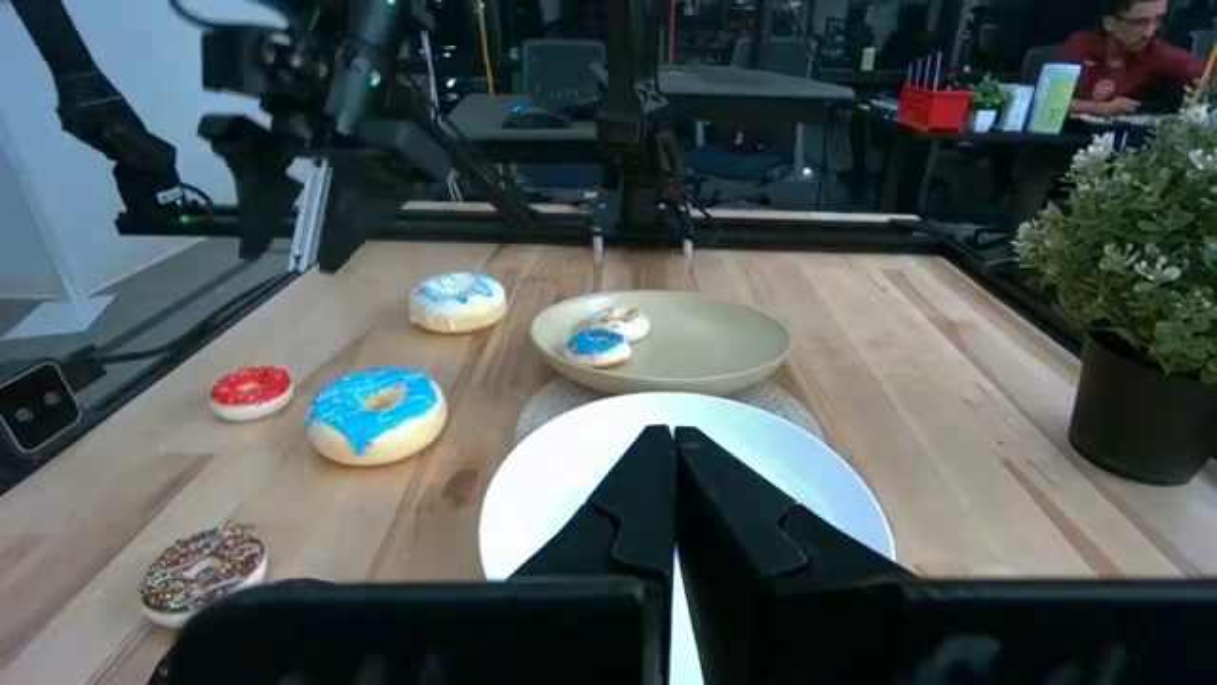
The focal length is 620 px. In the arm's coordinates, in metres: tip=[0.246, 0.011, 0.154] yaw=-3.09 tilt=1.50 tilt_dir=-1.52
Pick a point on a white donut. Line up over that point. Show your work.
White donut: pixel (459, 301)
Going straight down, the gripper lands: below the picture
Gap right in the picture ≈ -0.149 m
Gap up in the picture ≈ 0.400 m
Picture right, in the arm's axes = (cos(yaw), sin(yaw)) = (cos(-3.09), sin(-3.09)) = (-0.999, -0.052)
Picture up, in the arm's axes = (-sin(yaw), cos(yaw)) = (0.052, -0.999)
Move = gap right × picture right + gap up × picture up = -0.149 × (-0.999, -0.052) + 0.400 × (0.052, -0.999) = (0.170, -0.392) m
Target = tip + move = (0.246, 0.011) + (0.170, -0.392) = (0.416, -0.381) m
Length of the move = √(0.170² + (-0.392)²) = 0.427 m
Lined up already (within 0.02 m)? 0.427 ≥ 0.02, so no
